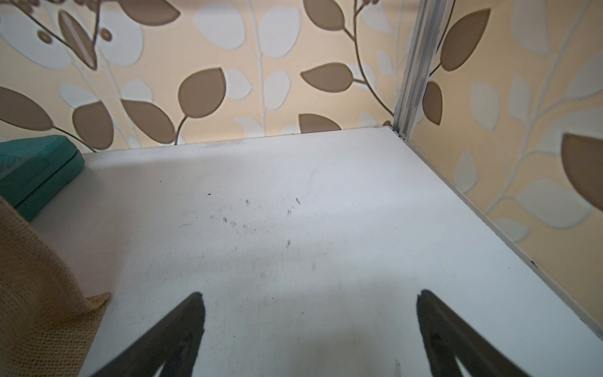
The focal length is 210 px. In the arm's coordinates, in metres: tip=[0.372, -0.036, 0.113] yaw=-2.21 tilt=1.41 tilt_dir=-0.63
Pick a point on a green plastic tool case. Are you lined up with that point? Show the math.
Green plastic tool case: pixel (57, 164)
Spot straight below the gripper: below the image
Gap right in the image ≈ -0.380 m
Gap up in the image ≈ 0.223 m
Image right, in the arm's axes = (cos(yaw), sin(yaw)) = (cos(-2.21), sin(-2.21)) = (-0.597, -0.803)
Image up, in the arm's axes = (-sin(yaw), cos(yaw)) = (0.803, -0.597)
Move = gap right × image right + gap up × image up = -0.380 × (-0.597, -0.803) + 0.223 × (0.803, -0.597) = (0.406, 0.172) m
Target = tip + move = (0.372, -0.036) + (0.406, 0.172) = (0.778, 0.136) m
Distance to move = √(0.406² + 0.172²) = 0.441 m
Lined up (within 0.02 m)? 0.441 ≥ 0.02, so no
